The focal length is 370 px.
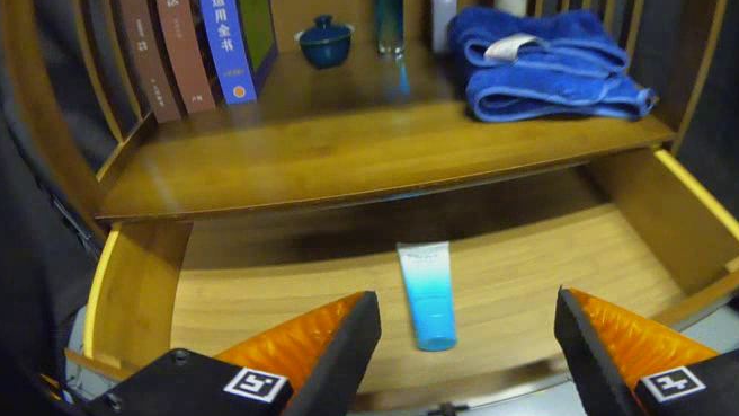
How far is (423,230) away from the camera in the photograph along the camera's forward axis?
0.36 metres

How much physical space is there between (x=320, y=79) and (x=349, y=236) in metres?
0.21

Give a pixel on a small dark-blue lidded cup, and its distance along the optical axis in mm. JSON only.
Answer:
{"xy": [326, 41], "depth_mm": 382}

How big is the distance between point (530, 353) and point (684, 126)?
266 millimetres

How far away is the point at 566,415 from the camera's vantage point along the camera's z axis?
244 millimetres

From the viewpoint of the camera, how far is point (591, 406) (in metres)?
0.08

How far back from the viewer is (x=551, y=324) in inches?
10.44

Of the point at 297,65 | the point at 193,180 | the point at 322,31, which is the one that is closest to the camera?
the point at 193,180

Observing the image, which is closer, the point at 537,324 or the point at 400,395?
the point at 400,395

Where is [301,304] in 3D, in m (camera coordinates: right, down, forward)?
(-0.065, 0.100, 0.319)

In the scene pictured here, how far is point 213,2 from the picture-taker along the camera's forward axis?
28.9cm

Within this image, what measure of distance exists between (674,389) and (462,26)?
34.6 centimetres

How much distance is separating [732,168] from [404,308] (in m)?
0.80

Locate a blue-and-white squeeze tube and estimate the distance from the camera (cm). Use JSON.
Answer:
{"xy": [428, 294], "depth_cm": 29.9}

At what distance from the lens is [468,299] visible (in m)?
0.30

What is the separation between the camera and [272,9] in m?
0.44

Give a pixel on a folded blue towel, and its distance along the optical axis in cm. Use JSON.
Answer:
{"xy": [545, 63], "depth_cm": 25.4}

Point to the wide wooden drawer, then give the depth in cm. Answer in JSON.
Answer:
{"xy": [701, 221], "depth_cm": 21.1}

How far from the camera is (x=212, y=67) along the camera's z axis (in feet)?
1.17

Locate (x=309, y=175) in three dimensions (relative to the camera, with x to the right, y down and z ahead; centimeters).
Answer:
(-4.6, -2.6, 27.6)

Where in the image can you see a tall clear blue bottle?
(389, 7)

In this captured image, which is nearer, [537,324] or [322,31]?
[537,324]
